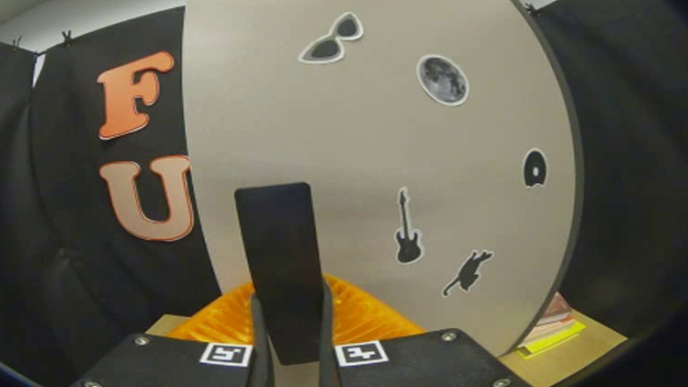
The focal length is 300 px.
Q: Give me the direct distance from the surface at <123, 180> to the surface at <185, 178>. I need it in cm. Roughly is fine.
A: About 12 cm apart.
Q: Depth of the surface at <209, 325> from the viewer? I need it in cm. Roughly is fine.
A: Its depth is about 9 cm.
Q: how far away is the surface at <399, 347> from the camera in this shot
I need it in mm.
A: I'd say 78 mm.
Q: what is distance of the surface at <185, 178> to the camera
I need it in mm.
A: Looks like 459 mm.
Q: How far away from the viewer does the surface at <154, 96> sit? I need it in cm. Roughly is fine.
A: Close to 42 cm.
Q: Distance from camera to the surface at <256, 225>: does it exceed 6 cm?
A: yes
